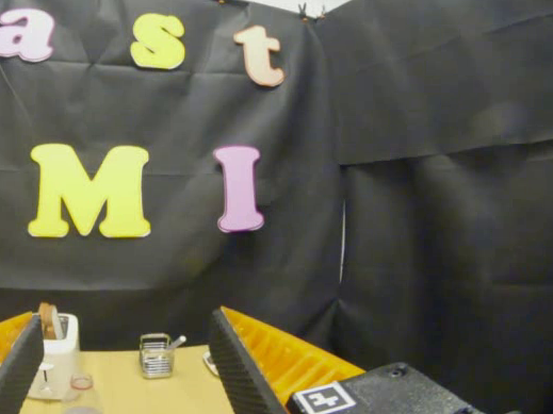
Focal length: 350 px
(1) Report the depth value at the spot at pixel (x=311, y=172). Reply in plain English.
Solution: Somewhere near 1252 mm.
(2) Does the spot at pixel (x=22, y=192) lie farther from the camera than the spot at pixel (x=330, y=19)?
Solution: no
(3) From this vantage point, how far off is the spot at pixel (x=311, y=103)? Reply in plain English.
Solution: Close to 1293 mm.
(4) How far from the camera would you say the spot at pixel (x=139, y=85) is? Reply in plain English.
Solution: It's 974 mm away.
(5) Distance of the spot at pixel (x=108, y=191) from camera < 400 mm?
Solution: no
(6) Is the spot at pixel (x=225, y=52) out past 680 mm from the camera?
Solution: yes
